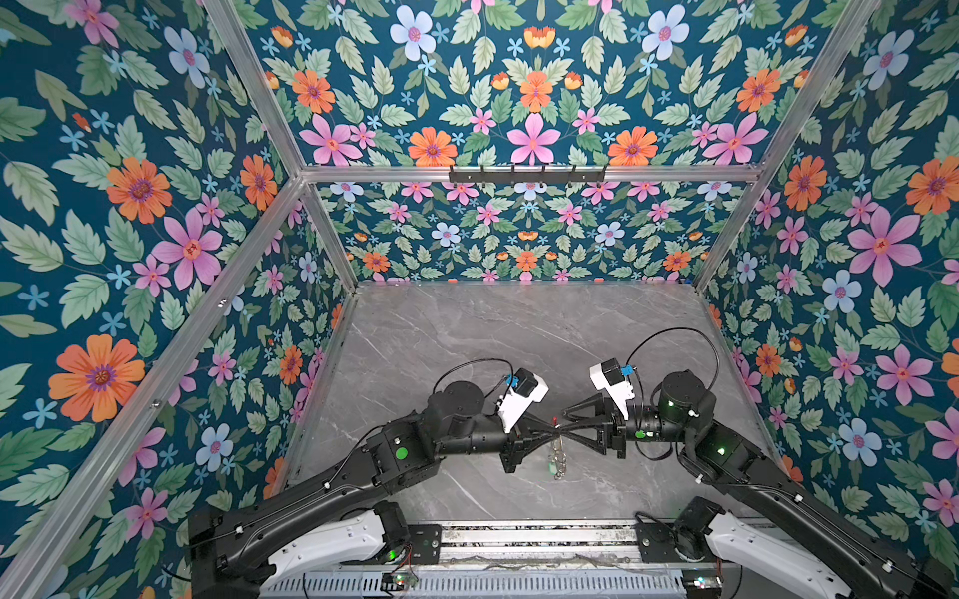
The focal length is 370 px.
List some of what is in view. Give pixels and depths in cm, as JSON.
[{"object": "black hook rail", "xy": [543, 176], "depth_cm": 93.3}, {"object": "aluminium base rail", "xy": [596, 541], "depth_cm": 76.8}]
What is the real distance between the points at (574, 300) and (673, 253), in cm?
35.1
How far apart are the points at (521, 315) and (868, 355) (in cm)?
78.8
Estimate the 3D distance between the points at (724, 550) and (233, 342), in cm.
100.5
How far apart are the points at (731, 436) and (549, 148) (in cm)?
74.4
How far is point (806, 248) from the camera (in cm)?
83.7
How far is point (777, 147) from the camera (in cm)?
88.8
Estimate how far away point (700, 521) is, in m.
0.651
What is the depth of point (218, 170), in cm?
71.4
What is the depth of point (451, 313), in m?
1.151
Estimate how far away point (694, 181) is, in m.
0.988
